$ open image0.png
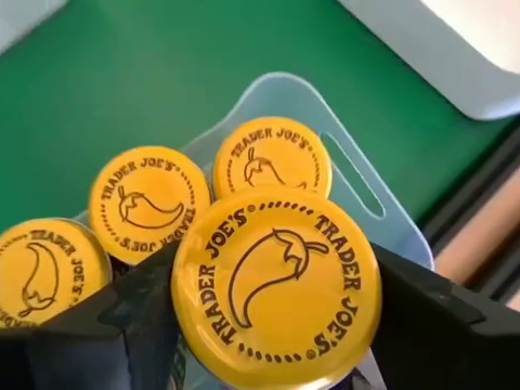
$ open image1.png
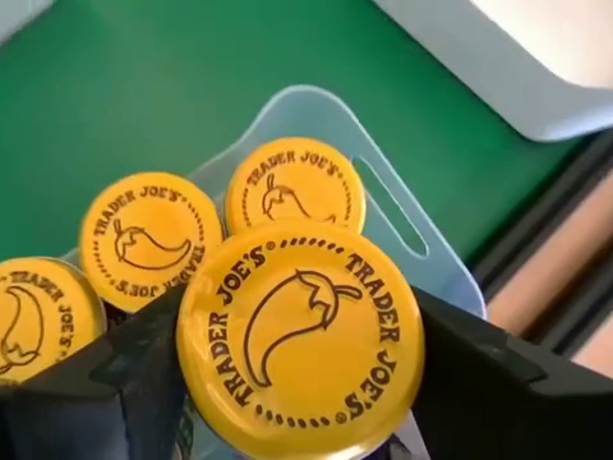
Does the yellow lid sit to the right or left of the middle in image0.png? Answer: left
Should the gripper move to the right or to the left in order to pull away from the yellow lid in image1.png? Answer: right
